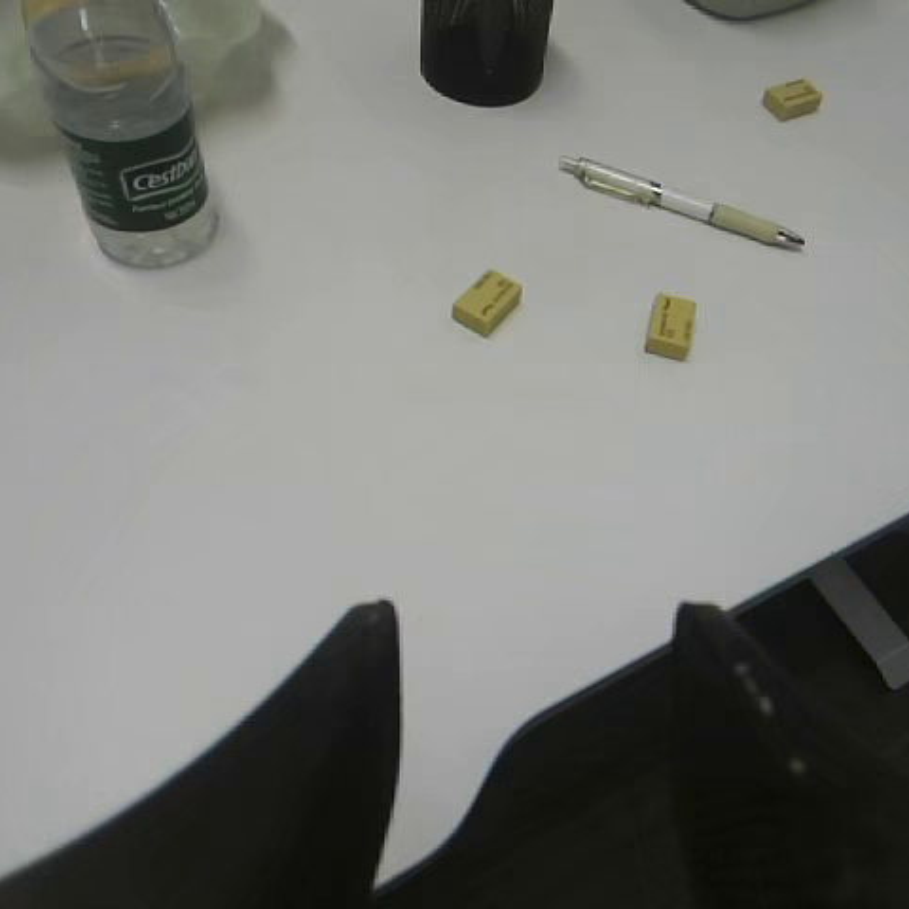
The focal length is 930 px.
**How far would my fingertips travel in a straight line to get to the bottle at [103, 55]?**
35.0 cm.

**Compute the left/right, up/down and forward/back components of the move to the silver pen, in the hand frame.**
Right by 5.0 cm; up by 1.2 cm; forward by 43.9 cm.

